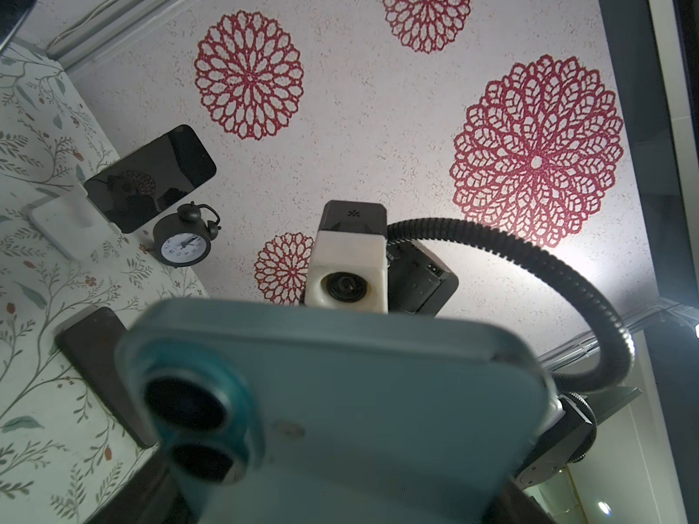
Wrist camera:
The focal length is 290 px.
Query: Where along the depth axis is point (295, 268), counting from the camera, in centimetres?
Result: 66.1 cm, roughly.
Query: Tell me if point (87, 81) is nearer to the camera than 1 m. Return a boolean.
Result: True
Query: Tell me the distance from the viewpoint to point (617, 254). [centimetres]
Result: Estimated at 75.2 cm.
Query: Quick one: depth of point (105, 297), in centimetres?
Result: 33.7 cm.
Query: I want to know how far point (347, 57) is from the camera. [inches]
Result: 22.3 in or so.
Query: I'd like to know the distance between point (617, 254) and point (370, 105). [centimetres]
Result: About 67.0 cm.
